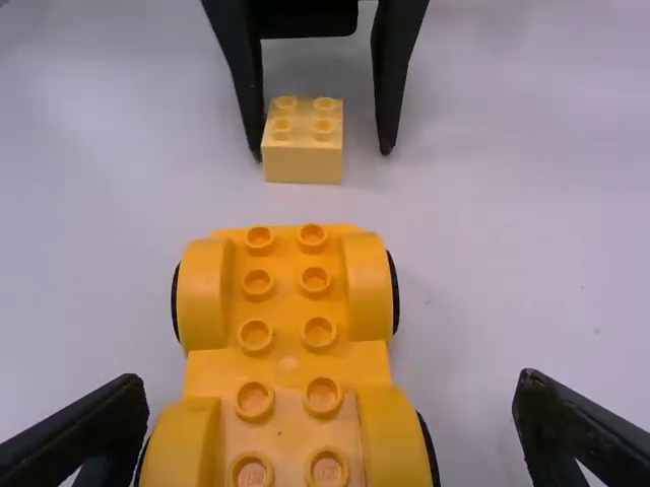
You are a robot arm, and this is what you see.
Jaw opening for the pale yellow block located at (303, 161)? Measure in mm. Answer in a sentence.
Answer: A grasp on the pale yellow block located at (303, 161) requires a jaw opening of about 32 millimetres.
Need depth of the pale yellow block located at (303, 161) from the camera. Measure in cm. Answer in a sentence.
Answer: From the lens, the pale yellow block located at (303, 161) is about 16.3 centimetres away.
